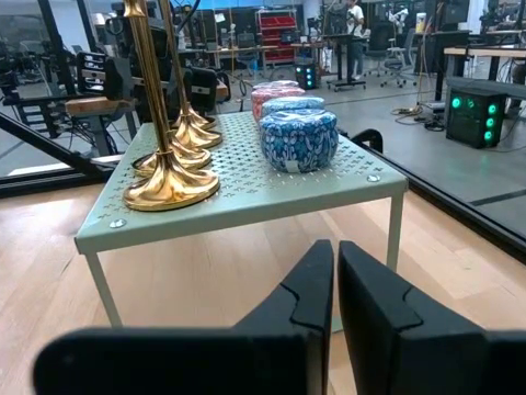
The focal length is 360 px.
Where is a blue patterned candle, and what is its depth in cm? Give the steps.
Position in the image: (299, 137)
Endpoints: (261, 143), (337, 138)
Span in pixels = √((337 − 261)² + (143 − 138)²) = 76 px
Physical span ≈ 5.8 cm
Depth = focal length × physical span / span in pixels = 360 × 5.8 / 76 = 27.5 cm
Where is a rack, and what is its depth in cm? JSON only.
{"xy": [275, 21], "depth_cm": 515.0}
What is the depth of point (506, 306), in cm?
31.5
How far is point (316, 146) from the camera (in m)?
0.262
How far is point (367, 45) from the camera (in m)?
5.484
